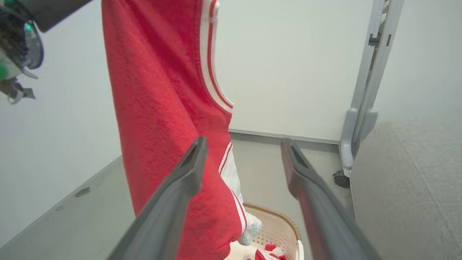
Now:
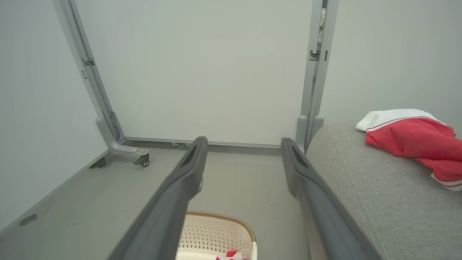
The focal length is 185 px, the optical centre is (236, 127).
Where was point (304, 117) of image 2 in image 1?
[355, 110]
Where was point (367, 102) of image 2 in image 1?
[434, 96]
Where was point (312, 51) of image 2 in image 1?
[372, 35]
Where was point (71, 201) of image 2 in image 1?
[119, 178]
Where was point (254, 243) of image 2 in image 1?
[299, 241]
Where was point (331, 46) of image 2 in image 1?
[396, 29]
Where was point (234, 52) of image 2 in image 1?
[281, 37]
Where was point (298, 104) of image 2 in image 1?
[348, 96]
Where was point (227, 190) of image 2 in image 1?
[264, 181]
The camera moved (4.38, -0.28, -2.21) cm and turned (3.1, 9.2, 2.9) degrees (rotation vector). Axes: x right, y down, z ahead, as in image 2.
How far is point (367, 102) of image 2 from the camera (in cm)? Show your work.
In image 1: (434, 96)
Lens distortion: too large to triangulate
Depth by eye ≈ 72.7 cm
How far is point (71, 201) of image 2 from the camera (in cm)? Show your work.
In image 1: (119, 178)
Lens distortion: too large to triangulate
Depth by eye ≈ 75.0 cm
